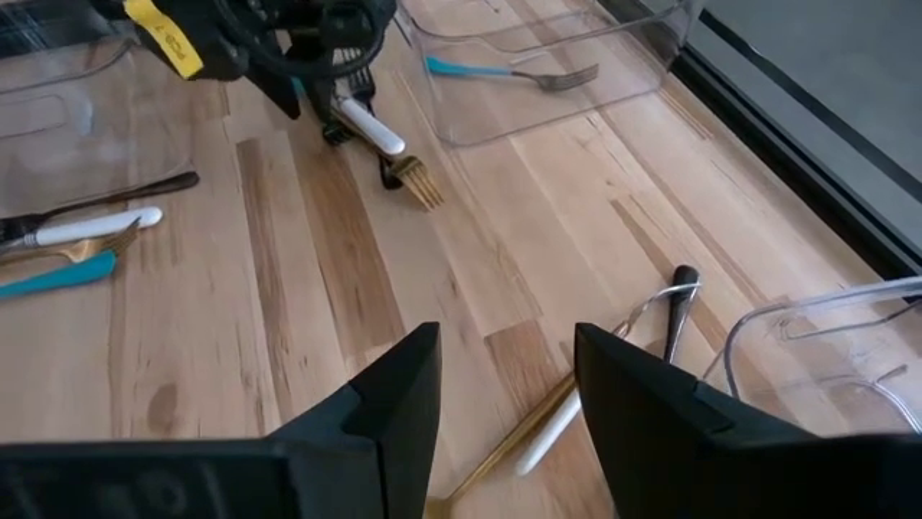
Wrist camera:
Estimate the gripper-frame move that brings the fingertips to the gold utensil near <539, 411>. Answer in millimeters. Right by 30 millimeters, then down by 127 millimeters, then forward by 132 millimeters
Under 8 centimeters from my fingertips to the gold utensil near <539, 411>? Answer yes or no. No
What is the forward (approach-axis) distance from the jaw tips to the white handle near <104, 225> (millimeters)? Approximately 241 millimeters
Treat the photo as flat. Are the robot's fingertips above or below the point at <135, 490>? Above
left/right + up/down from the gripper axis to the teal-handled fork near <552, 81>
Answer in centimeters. Right by 5.6 centimeters, then up by 5.7 centimeters
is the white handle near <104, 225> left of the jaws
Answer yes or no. Yes
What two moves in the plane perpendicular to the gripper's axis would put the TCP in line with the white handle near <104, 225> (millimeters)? Left by 289 millimeters, then down by 44 millimeters
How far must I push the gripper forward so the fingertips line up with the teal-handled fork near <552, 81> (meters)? Approximately 0.318 meters
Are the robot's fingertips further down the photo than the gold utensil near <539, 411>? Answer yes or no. No
